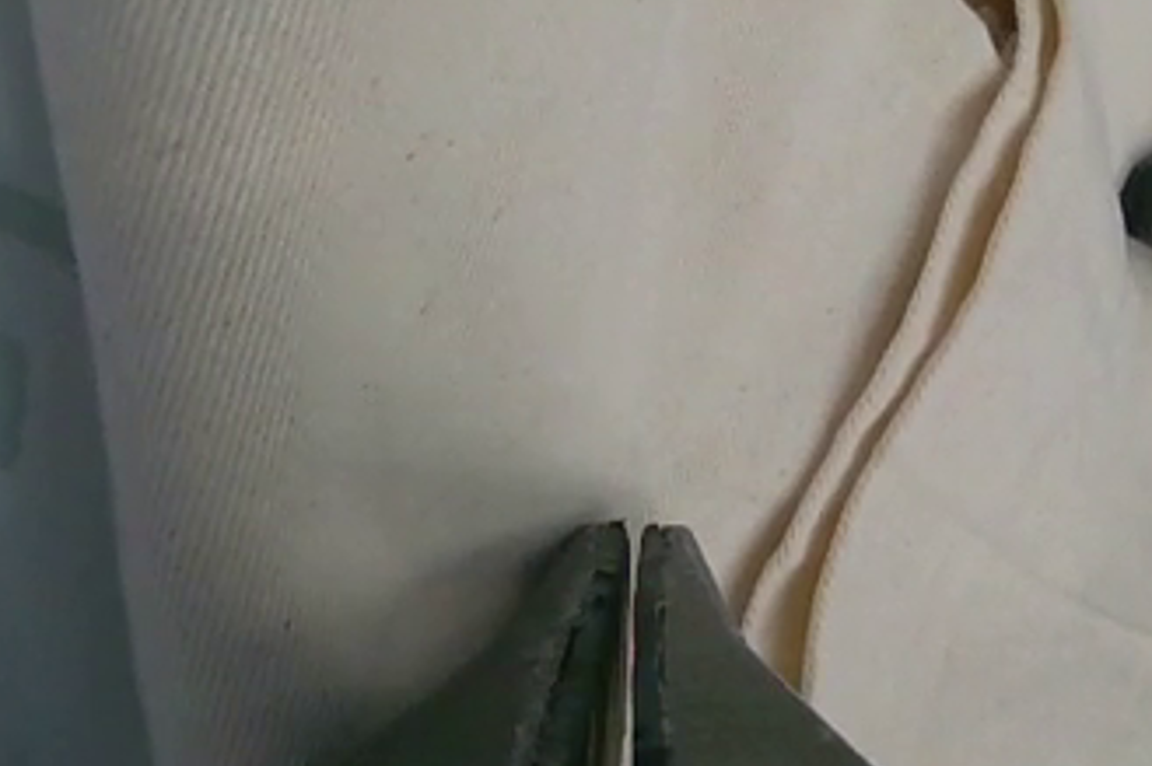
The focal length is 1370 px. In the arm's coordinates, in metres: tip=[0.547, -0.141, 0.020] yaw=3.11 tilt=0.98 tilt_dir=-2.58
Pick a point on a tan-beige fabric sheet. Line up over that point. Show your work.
Tan-beige fabric sheet: at (604, 92)
Where the gripper would land: (599, 523)
Gap right in the picture ≈ -0.003 m
Gap up in the picture ≈ 0.049 m
Picture right, in the arm's axes = (cos(yaw), sin(yaw)) = (cos(3.11), sin(3.11)) = (-1.000, 0.032)
Picture up, in the arm's axes = (-sin(yaw), cos(yaw)) = (-0.032, -1.000)
Move = gap right × picture right + gap up × picture up = -0.003 × (-1.000, 0.032) + 0.049 × (-0.032, -1.000) = (0.001, -0.049) m
New position = tip + move = (0.547, -0.141) + (0.001, -0.049) = (0.548, -0.190) m
Distance to move = √(0.001² + (-0.049)²) = 0.049 m
Lined up before moving (within 0.02 m)? 0.049 ≥ 0.02, so no
